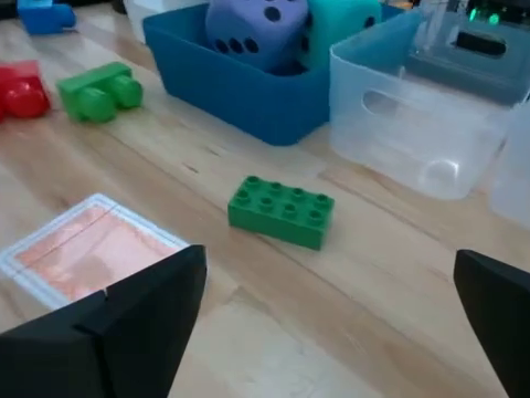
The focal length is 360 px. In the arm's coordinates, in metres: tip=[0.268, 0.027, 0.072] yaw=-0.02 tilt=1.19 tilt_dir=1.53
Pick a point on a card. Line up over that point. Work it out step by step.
Card: pixel (88, 249)
Where the gripper would land: (315, 385)
Gap right in the image ~ -0.126 m
Gap up in the image ~ 0.061 m
Image right, in the arm's axes = (cos(yaw), sin(yaw)) = (cos(-0.02), sin(-0.02)) = (1.000, -0.020)
Image up, in the arm's axes = (-sin(yaw), cos(yaw)) = (0.020, 1.000)
Move = gap right * image right + gap up * image up = -0.126 * (1.000, -0.020) + 0.061 * (0.020, 1.000) = (-0.125, 0.064) m
Goal = tip + move = (0.268, 0.027) + (-0.125, 0.064) = (0.143, 0.091) m
Distance to move = sqrt((-0.125)**2 + 0.064**2) = 0.140 m
Already lined up (within 0.02 m)? 0.140 >= 0.02, so no
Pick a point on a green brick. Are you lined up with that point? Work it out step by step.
Green brick: pixel (281, 210)
Where the gripper would land: (315, 385)
Gap right in the image ~ -0.020 m
Gap up in the image ~ 0.099 m
Image right, in the arm's axes = (cos(yaw), sin(yaw)) = (cos(-0.02), sin(-0.02)) = (1.000, -0.020)
Image up, in the arm's axes = (-sin(yaw), cos(yaw)) = (0.020, 1.000)
Move = gap right * image right + gap up * image up = -0.020 * (1.000, -0.020) + 0.099 * (0.020, 1.000) = (-0.018, 0.099) m
Goal = tip + move = (0.268, 0.027) + (-0.018, 0.099) = (0.250, 0.126) m
Distance to move = sqrt((-0.018)**2 + 0.099**2) = 0.101 m
Lined up (within 0.02 m)? 0.101 >= 0.02, so no
